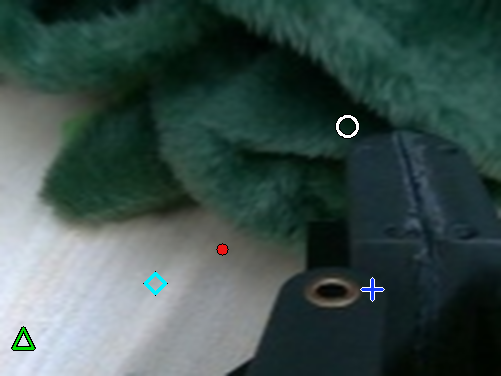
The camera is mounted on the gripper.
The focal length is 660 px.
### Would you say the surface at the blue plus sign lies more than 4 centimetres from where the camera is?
yes

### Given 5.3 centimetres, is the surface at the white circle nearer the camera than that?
no

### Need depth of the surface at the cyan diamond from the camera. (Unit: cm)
14.3 centimetres

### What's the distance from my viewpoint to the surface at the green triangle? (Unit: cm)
14.0 centimetres

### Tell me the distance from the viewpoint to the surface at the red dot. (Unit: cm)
14.6 centimetres

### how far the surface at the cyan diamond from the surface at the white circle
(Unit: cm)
5.9 centimetres

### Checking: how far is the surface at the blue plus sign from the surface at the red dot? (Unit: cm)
7.6 centimetres

